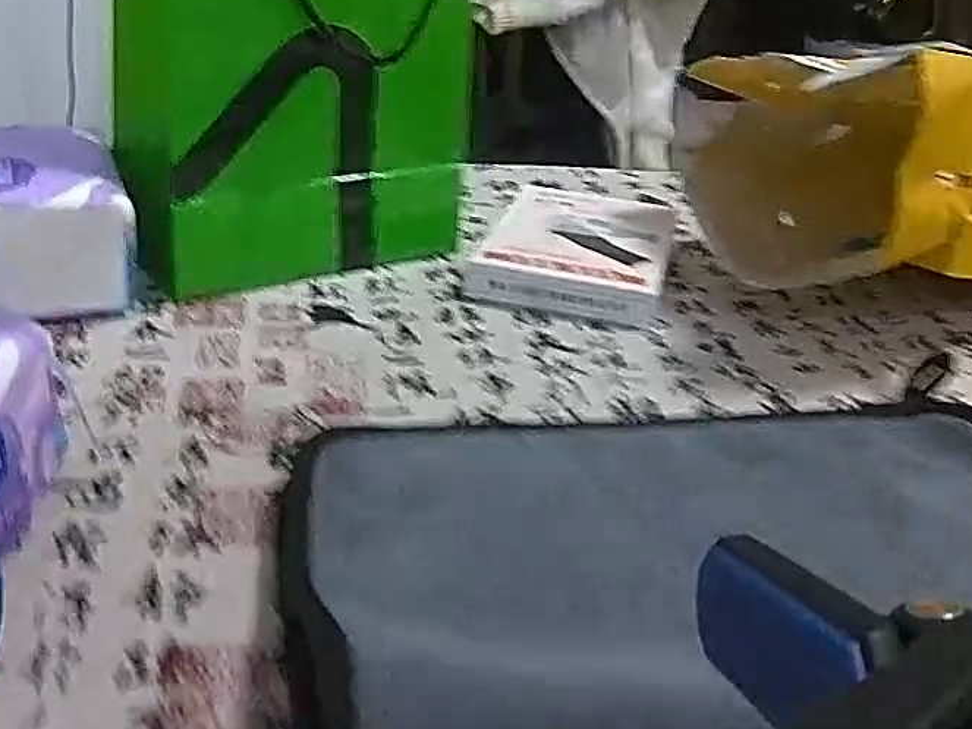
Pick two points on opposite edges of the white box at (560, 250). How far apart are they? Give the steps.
Actual size ≈ 9.7 cm
Endpoints: (486, 238), (667, 268)
Size in the image = √((667 − 486)² + (268 − 238)²) = 183 px
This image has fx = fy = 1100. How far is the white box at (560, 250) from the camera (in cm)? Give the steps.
Distance = focal length × actual size ÷ size in the image = 1100 × 9.7 ÷ 183 = 58.3 cm
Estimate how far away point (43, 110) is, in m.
1.78
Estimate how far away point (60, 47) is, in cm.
178.5
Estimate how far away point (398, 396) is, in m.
0.46
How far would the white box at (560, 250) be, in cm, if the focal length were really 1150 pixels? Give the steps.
Distance = focal length × actual size ÷ size in the image = 1150 × 9.7 ÷ 183 = 61.0 cm
